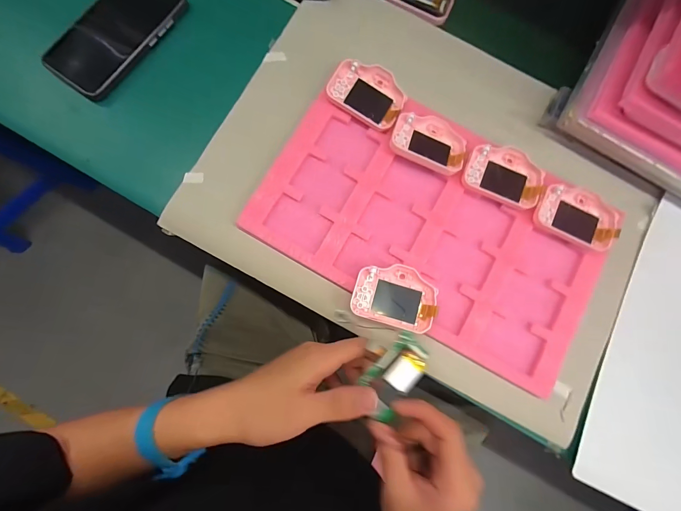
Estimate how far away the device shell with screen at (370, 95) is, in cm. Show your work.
Endpoints: (334, 71), (400, 112)
True size ≈ 8.8 cm
Apparent size = √((400 - 334)² + (112 - 71)²) = 78 px
Focal length ≈ 330 px
Distance from the camera = focal length × true size / apparent size = 330 × 8.8 / 78 = 37.2 cm
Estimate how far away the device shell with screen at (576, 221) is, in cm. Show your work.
Endpoints: (541, 197), (618, 236)
True size ≈ 9.5 cm
Apparent size = √((618 - 541)² + (236 - 197)²) = 86 px
Distance from the camera = focal length × true size / apparent size = 330 × 9.5 / 86 = 36.5 cm
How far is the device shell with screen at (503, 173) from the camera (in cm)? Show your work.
Endpoints: (468, 159), (542, 191)
True size ≈ 9.0 cm
Apparent size = √((542 - 468)² + (191 - 159)²) = 81 px
Distance from the camera = focal length × true size / apparent size = 330 × 9.0 / 81 = 36.7 cm
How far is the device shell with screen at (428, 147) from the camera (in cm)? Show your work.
Endpoints: (394, 125), (465, 156)
True size ≈ 8.7 cm
Apparent size = √((465 - 394)² + (156 - 125)²) = 77 px
Distance from the camera = focal length × true size / apparent size = 330 × 8.7 / 77 = 37.3 cm
